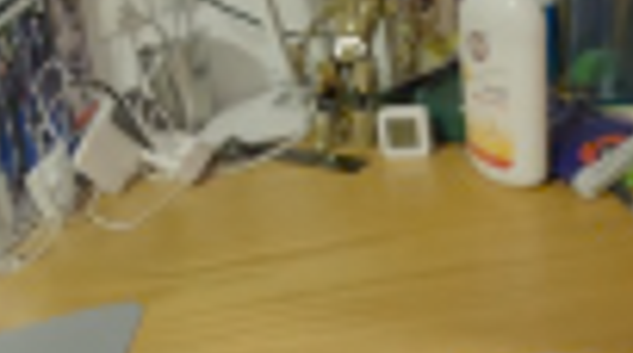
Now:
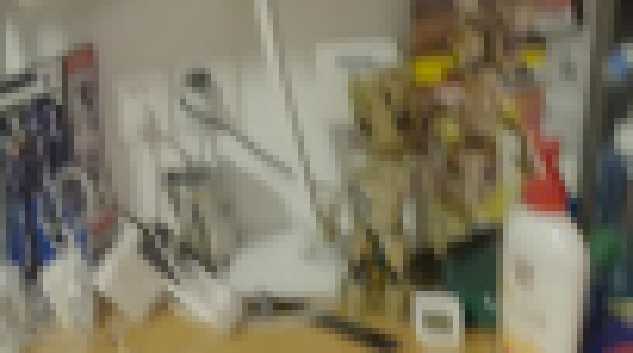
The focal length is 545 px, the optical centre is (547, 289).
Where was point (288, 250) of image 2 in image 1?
[262, 104]
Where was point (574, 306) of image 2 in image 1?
[537, 78]
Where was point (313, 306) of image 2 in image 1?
[281, 144]
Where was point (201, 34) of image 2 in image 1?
out of view
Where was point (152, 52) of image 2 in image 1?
out of view
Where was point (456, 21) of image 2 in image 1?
out of view
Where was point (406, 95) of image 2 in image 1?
out of view
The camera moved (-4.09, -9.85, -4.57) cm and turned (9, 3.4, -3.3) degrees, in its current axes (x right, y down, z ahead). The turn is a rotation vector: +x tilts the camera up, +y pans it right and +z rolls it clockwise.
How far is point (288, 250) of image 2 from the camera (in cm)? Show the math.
Same point in image 1: (262, 104)
Lens distortion: too large to triangulate
Depth ≈ 58.1 cm
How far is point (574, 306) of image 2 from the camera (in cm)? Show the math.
Same point in image 1: (537, 78)
Lens distortion: too large to triangulate
Depth ≈ 40.4 cm
